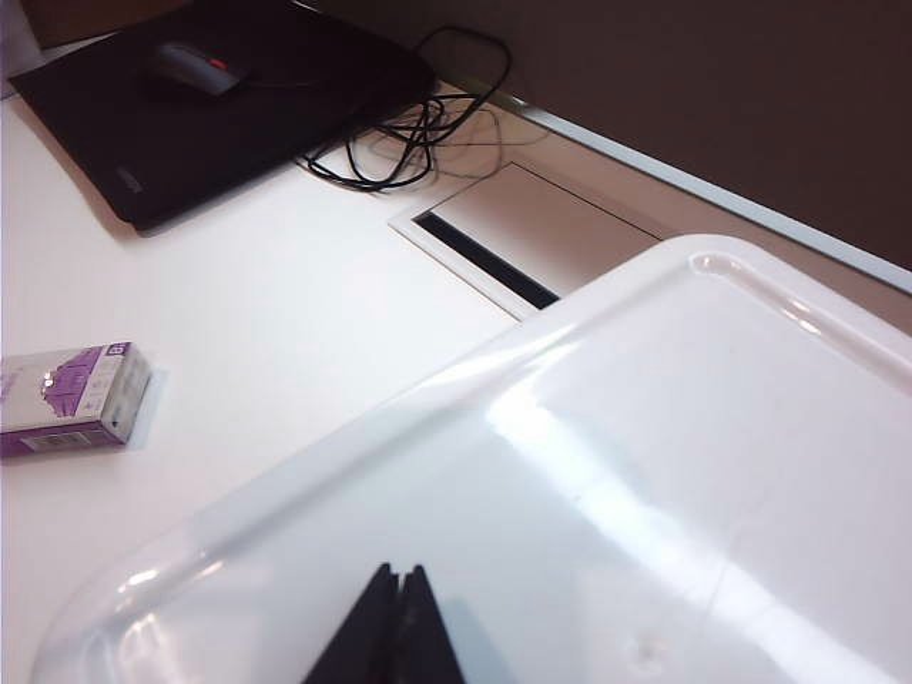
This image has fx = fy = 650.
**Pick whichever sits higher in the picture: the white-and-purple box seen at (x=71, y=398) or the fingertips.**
the white-and-purple box seen at (x=71, y=398)

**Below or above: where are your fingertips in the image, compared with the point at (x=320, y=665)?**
above

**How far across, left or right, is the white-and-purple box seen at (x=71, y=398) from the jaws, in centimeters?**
19.4 cm left

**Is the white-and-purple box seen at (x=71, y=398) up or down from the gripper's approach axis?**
down

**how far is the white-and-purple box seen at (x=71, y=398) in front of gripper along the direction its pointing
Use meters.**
about 0.200 m

